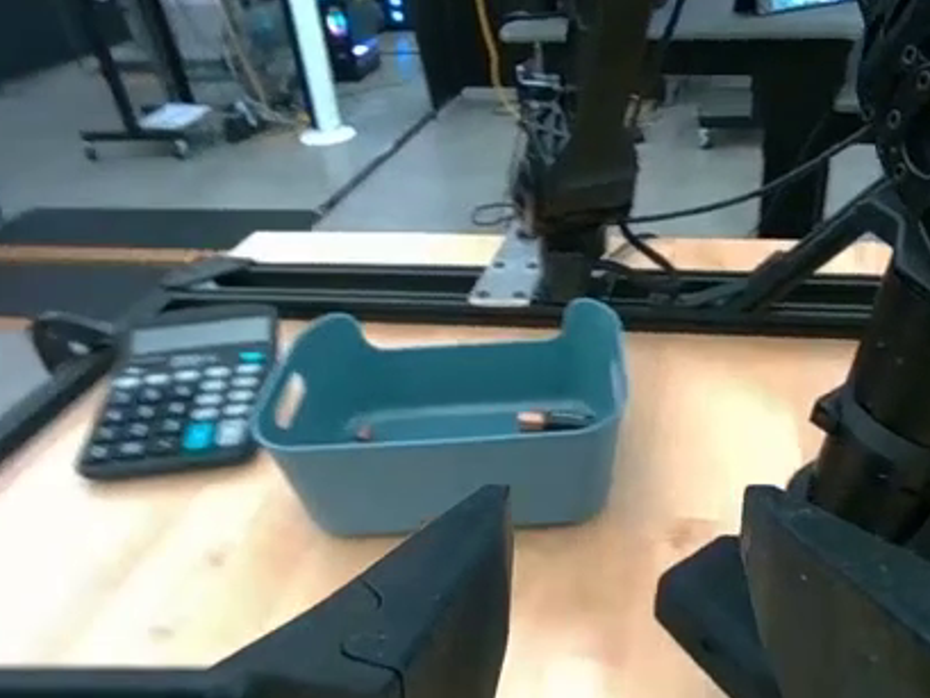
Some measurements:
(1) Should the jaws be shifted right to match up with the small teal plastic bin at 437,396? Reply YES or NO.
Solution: NO
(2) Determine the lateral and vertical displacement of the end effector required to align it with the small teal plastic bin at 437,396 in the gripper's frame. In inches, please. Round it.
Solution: Shift 4 inches to the left and 5 inches down.
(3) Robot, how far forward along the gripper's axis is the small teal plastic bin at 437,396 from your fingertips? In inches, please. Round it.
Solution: Still 15 inches.
